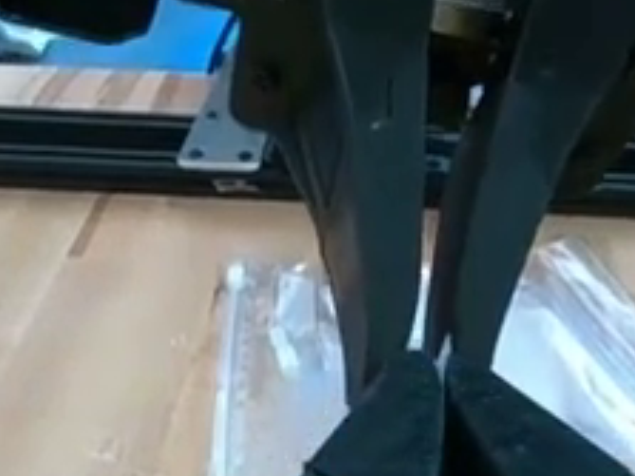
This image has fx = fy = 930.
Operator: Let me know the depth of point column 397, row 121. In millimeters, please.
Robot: Depth: 140 mm.
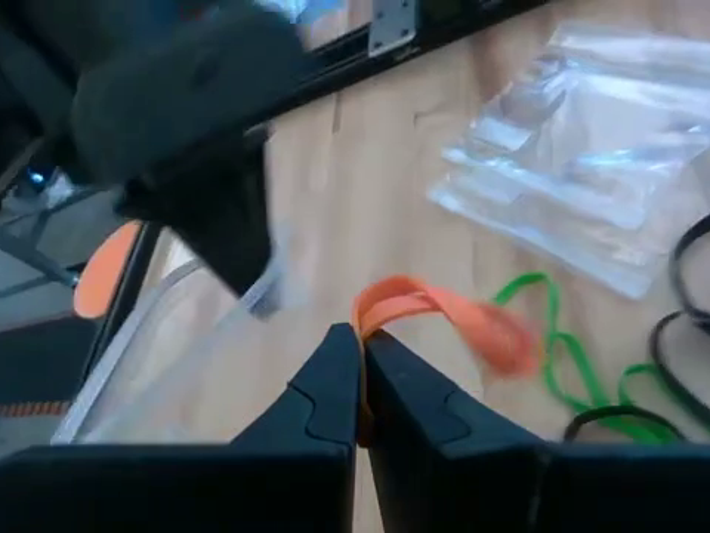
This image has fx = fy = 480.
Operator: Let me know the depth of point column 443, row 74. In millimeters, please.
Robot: Depth: 467 mm.
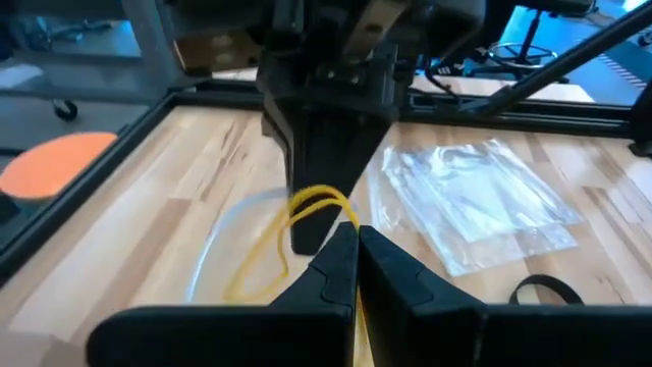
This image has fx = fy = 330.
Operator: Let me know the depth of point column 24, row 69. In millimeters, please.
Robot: Depth: 1733 mm.
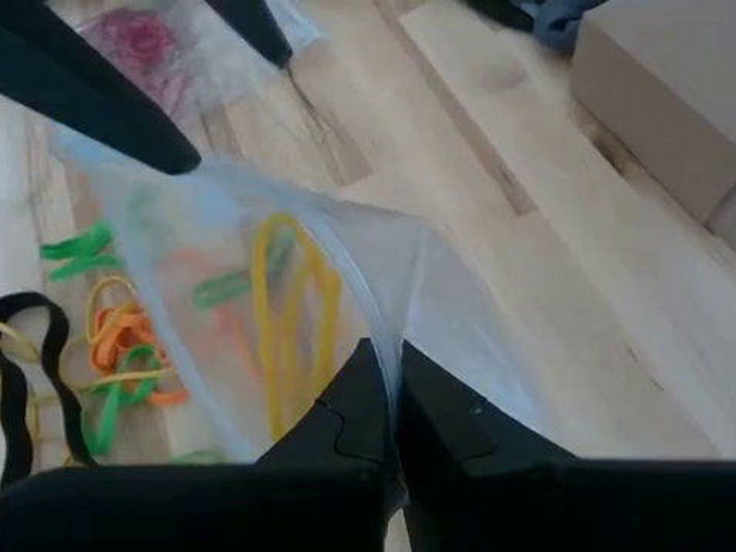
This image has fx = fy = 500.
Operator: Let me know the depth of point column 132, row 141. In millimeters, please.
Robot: Depth: 87 mm.
